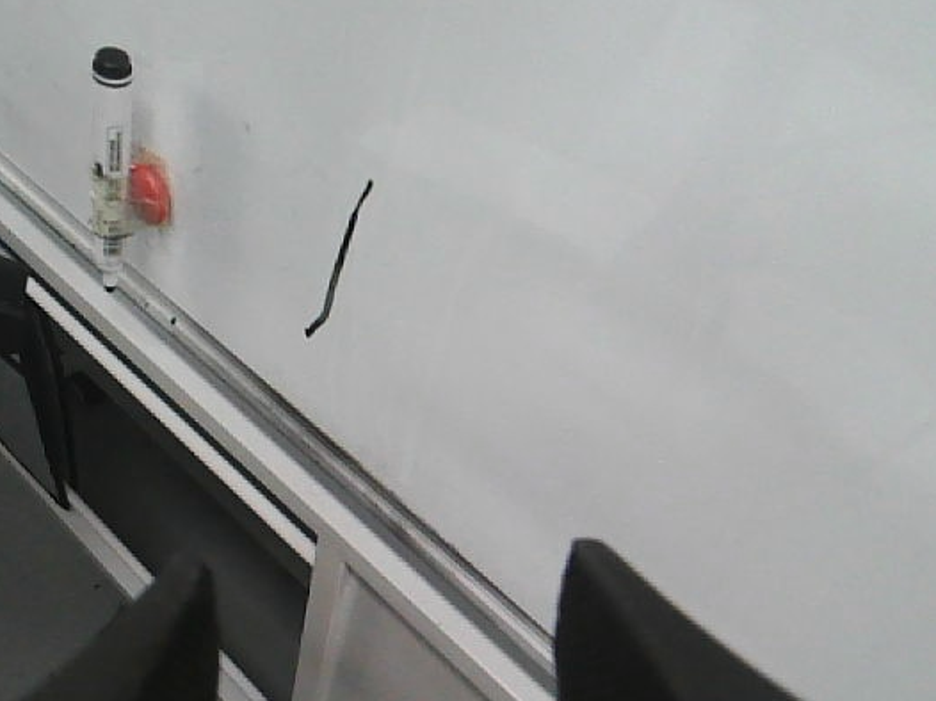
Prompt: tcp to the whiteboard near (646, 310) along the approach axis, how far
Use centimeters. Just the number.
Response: 12.6

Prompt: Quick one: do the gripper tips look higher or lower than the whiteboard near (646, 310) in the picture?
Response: lower

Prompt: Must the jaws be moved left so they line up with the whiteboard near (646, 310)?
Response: no

